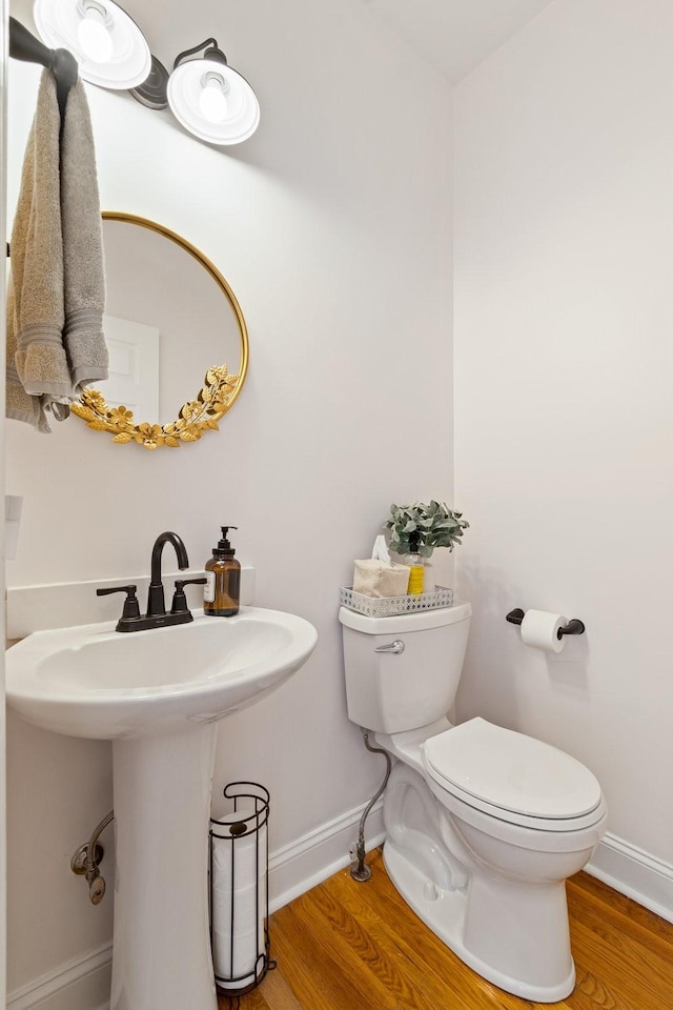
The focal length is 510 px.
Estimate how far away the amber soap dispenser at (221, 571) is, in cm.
118.0
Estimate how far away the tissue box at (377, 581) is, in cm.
145.8
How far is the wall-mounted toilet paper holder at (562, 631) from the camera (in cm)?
152.8
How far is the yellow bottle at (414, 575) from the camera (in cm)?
152.8
